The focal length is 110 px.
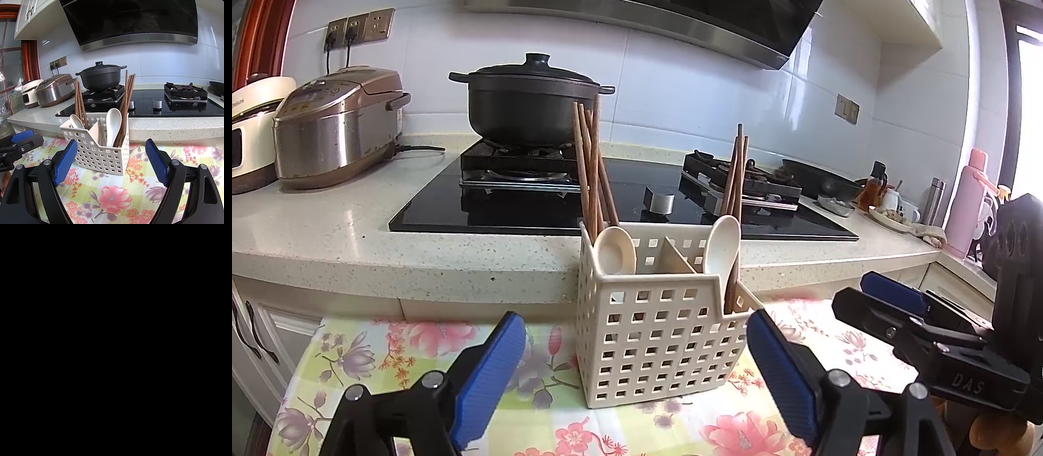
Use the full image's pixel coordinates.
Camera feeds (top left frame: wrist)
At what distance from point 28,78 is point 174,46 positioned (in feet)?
5.115

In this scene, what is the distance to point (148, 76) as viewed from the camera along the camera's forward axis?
761 mm

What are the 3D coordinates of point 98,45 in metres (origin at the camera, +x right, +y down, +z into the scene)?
(-0.100, -0.502, 0.686)

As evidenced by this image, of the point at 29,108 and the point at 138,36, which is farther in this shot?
the point at 29,108

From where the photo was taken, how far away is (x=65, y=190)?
0.667 ft

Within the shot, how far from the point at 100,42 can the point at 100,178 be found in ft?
2.659

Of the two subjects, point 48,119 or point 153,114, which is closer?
point 153,114

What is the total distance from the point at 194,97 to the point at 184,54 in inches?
18.48

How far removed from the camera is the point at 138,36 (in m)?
0.576

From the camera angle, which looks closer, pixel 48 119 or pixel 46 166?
pixel 46 166

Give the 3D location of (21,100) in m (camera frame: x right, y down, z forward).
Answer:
(-1.259, -0.169, 1.072)

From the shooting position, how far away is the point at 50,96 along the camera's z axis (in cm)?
64.8

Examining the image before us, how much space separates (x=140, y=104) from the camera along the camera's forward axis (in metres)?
0.429

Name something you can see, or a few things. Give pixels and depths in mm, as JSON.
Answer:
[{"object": "black lidded pot", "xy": [101, 76], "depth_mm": 489}, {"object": "floral tablecloth", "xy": [119, 198], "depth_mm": 179}, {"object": "white spoon", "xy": [113, 126], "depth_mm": 238}, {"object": "cream perforated utensil basket", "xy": [100, 155], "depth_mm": 225}]

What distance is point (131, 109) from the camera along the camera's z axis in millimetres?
387

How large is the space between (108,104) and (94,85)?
0.120 metres

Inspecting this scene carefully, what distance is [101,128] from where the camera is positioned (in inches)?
10.97

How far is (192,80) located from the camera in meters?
0.648
